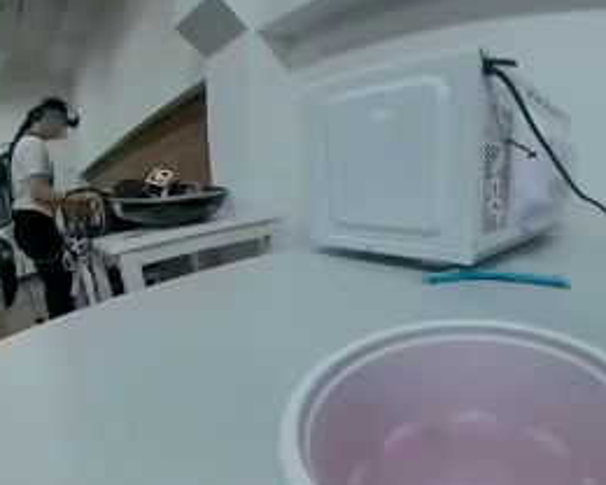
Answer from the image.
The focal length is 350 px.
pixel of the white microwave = (411, 164)
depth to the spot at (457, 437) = 9 centimetres
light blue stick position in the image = (497, 276)
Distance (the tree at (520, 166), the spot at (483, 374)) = not visible
